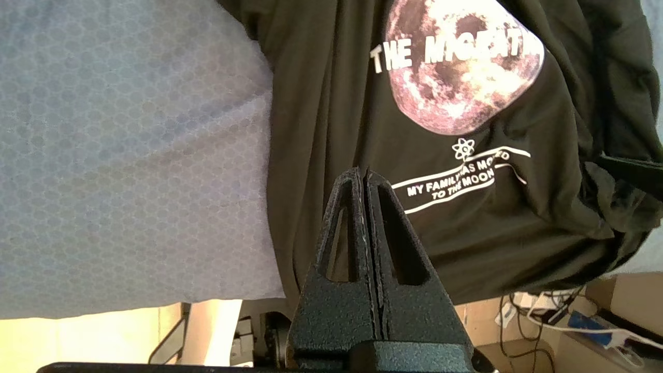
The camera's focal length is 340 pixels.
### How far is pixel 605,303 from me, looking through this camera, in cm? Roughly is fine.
approx. 121 centimeters

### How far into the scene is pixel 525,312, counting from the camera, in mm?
approx. 1203 millimeters

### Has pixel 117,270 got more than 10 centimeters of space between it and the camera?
yes

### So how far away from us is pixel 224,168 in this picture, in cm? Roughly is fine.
approx. 22 centimeters

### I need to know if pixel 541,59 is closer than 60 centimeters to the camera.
yes

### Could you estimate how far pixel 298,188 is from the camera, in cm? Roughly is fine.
approx. 23 centimeters

